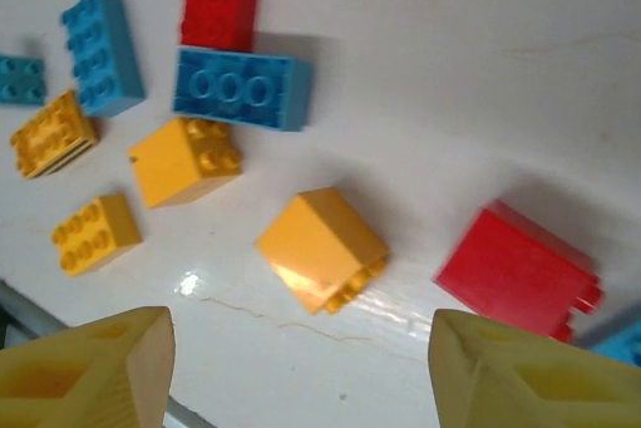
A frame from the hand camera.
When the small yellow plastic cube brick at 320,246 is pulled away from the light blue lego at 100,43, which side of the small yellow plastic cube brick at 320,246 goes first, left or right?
right

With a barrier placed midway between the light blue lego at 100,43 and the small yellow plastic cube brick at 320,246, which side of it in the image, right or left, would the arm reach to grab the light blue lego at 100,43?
left

